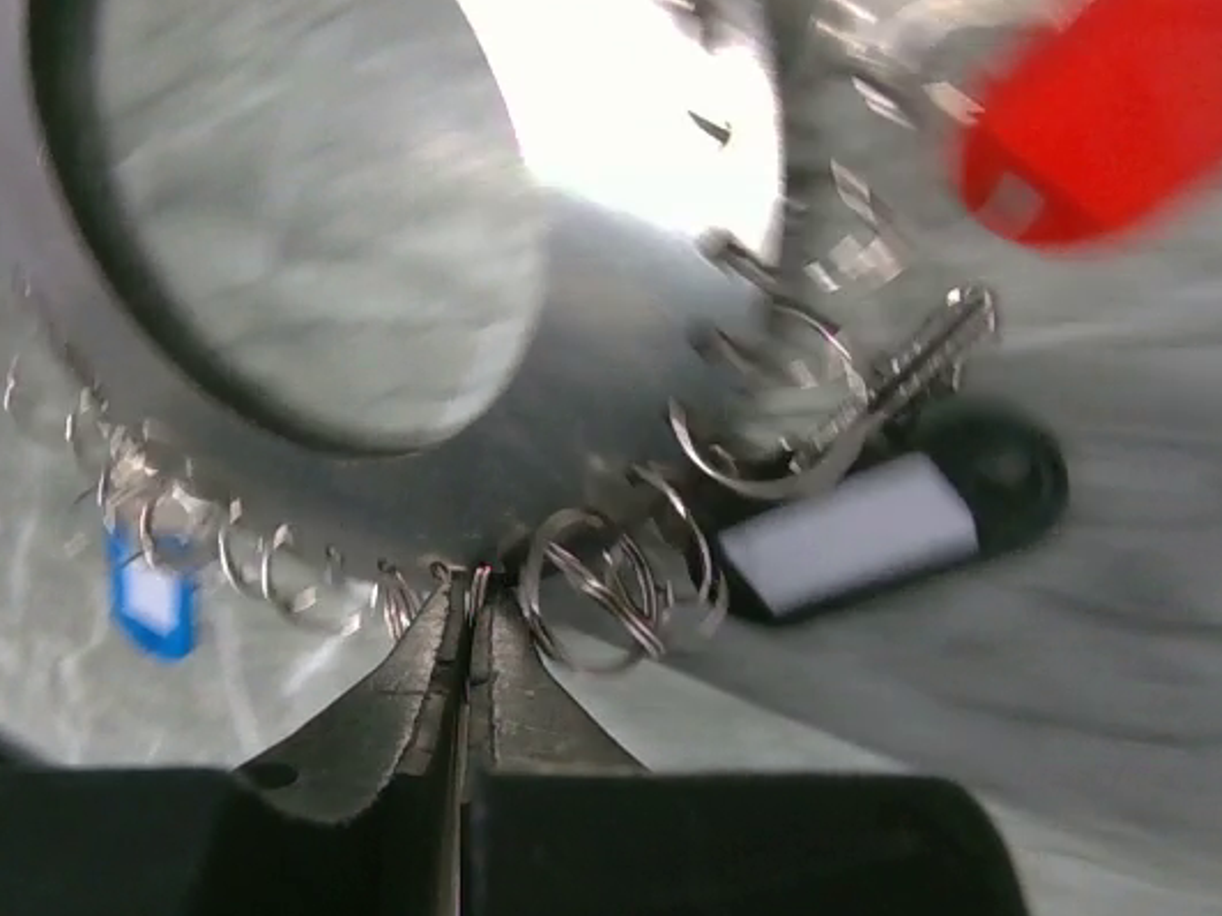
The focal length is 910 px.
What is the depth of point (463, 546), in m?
0.154
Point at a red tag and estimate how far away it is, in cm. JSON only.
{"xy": [1098, 127], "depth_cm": 8.6}
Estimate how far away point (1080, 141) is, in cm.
8.7
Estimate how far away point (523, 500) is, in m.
0.142
